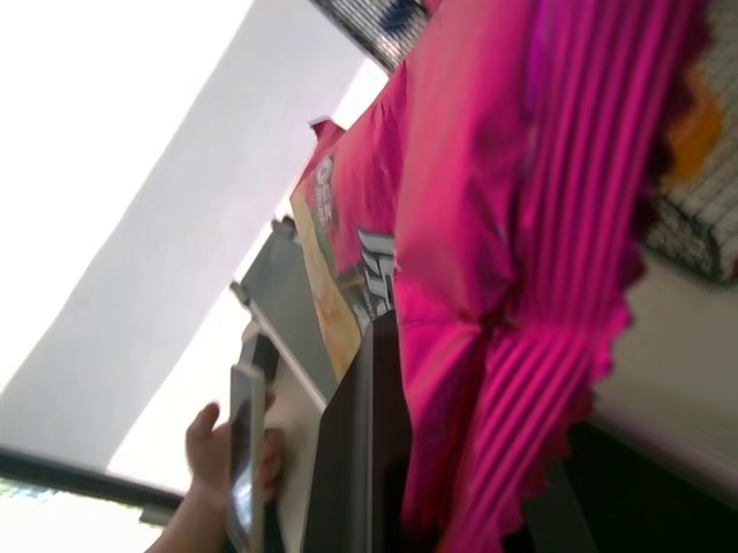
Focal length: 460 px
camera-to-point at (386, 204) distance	0.100 m.
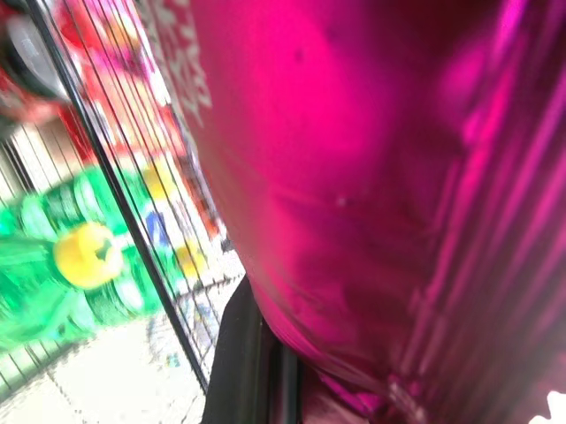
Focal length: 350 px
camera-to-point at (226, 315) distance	0.072 m.
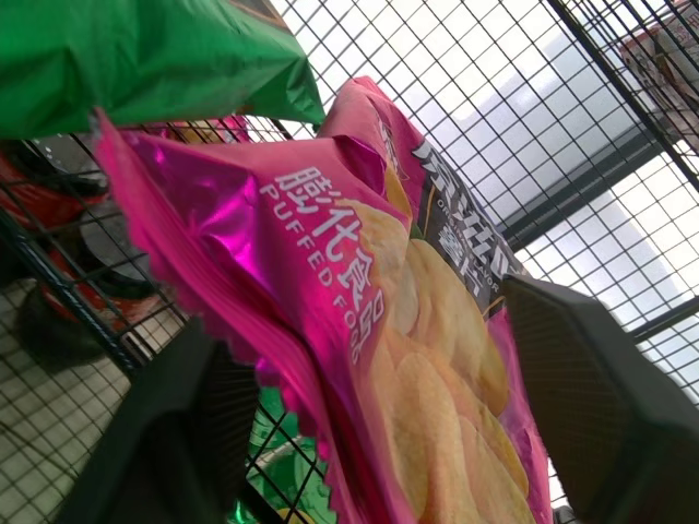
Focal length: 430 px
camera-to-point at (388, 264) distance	0.086 m.
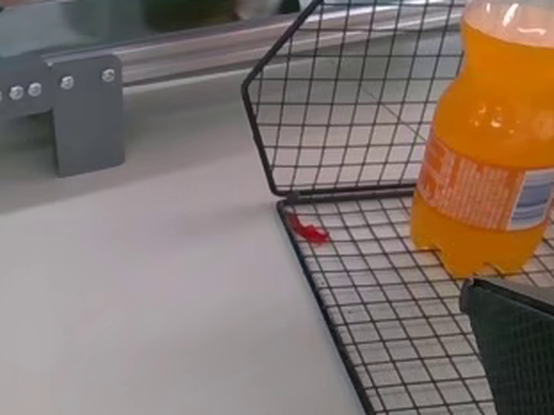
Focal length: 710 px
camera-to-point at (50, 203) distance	0.383 m.
